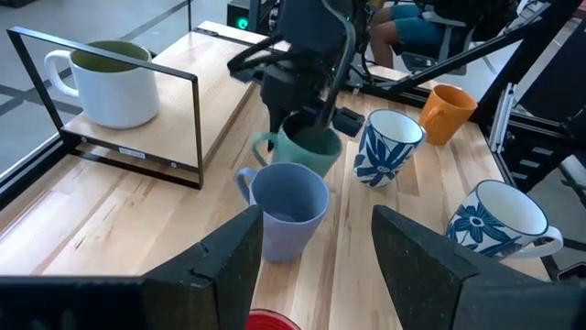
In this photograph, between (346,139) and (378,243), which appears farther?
(346,139)

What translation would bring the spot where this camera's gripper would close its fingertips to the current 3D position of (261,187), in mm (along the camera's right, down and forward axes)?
(-50, 5, 239)

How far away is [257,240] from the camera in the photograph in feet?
0.308

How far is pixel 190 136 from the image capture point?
17.13 inches

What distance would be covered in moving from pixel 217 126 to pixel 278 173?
165 millimetres

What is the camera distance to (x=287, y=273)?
36.0 centimetres

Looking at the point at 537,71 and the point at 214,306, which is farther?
the point at 537,71

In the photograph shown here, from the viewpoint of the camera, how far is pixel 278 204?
1.287 feet

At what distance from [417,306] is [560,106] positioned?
10.259 feet

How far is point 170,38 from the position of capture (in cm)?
261.6

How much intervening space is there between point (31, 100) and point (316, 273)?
83.33 inches

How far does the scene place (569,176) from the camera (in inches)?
86.97

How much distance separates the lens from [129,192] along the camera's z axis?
401 millimetres

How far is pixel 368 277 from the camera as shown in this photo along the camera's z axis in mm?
376

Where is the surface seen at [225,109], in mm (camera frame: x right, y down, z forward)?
(-117, -97, 499)

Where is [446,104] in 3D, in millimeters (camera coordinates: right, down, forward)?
(285, -119, 554)

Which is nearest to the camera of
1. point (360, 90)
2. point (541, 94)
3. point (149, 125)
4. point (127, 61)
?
point (127, 61)

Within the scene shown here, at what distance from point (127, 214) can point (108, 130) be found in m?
0.123

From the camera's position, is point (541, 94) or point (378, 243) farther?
point (541, 94)

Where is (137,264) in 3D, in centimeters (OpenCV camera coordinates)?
(-17.9, 11.0, 33.4)

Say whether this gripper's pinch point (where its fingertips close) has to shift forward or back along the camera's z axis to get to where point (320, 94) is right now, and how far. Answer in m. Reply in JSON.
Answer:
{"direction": "forward", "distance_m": 0.225}

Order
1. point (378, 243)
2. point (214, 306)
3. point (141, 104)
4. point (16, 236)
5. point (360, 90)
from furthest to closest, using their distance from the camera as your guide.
point (360, 90) > point (141, 104) > point (16, 236) > point (378, 243) > point (214, 306)

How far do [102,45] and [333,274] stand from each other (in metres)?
0.433

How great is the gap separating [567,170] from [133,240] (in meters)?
2.984

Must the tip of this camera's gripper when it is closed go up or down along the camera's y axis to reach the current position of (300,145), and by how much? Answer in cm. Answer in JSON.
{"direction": "up", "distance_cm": 4.9}

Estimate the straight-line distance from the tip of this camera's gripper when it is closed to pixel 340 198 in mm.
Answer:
361

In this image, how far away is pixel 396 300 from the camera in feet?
0.287
